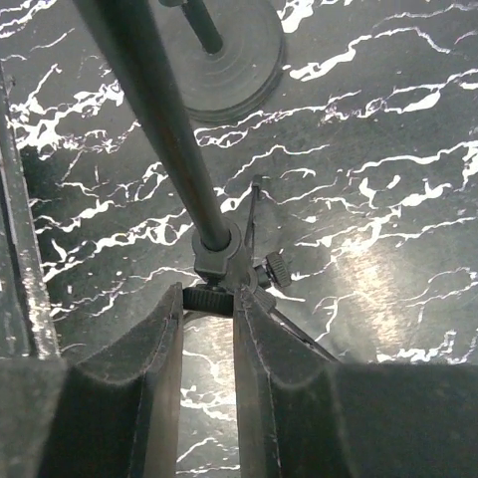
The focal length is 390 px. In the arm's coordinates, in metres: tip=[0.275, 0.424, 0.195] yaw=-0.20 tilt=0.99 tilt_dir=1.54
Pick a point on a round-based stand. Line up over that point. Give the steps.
Round-based stand: at (224, 85)
Spot straight below the gripper: (265, 288)
Offset right in the image: about -0.030 m
Offset up in the image: about 0.167 m
Image right, in the arm's axes = (cos(yaw), sin(yaw)) = (cos(-0.20), sin(-0.20)) = (0.980, -0.199)
Image up, in the arm's axes = (-sin(yaw), cos(yaw)) = (0.199, 0.980)
Move = offset right * image right + offset up * image up = -0.030 * (0.980, -0.199) + 0.167 * (0.199, 0.980) = (0.004, 0.170) m
New position = tip + move = (0.275, 0.424) + (0.004, 0.170) = (0.279, 0.594) m
Distance to move = sqrt(0.004^2 + 0.170^2) = 0.170 m
Already lined up (within 0.02 m)? 0.170 >= 0.02, so no
